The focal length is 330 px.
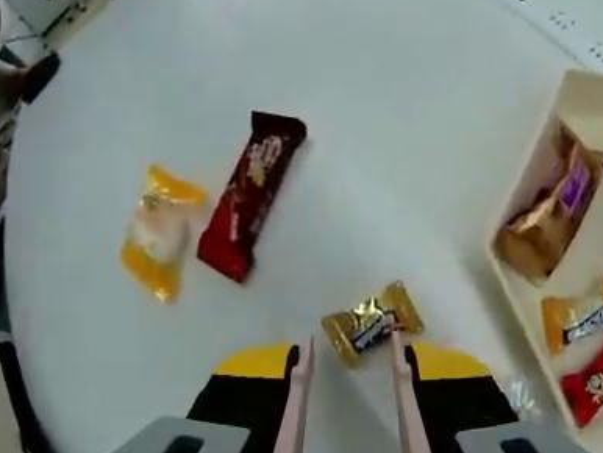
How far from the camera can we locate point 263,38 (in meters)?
0.240

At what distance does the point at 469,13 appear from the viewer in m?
0.190

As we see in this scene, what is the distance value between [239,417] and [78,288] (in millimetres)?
248

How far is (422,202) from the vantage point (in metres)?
0.170

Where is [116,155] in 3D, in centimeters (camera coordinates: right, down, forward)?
(-17.0, -5.8, 26.1)

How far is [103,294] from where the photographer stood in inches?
8.94

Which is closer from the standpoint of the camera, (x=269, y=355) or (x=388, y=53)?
(x=269, y=355)

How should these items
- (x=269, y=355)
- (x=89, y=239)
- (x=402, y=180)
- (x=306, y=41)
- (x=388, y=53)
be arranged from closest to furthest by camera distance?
(x=269, y=355) → (x=402, y=180) → (x=388, y=53) → (x=306, y=41) → (x=89, y=239)

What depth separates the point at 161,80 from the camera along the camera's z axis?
27.0cm

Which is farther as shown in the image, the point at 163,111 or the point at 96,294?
the point at 163,111

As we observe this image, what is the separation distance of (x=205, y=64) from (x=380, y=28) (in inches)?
5.92

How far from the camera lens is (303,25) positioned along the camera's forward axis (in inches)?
9.11

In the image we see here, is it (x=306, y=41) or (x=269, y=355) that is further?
(x=306, y=41)

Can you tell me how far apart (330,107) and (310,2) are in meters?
0.123

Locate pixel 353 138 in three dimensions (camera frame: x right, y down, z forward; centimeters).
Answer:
(3.1, -5.3, 19.2)

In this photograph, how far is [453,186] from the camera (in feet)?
0.545

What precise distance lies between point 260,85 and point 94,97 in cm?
23.2

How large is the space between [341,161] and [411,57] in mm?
92

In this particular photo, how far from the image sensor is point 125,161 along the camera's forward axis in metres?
0.253

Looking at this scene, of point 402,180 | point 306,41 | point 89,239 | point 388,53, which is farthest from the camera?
point 89,239

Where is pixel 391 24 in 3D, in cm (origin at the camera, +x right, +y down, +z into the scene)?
(6.4, -15.3, 20.9)

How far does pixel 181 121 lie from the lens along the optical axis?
9.57 inches

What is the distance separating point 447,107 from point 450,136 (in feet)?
0.071
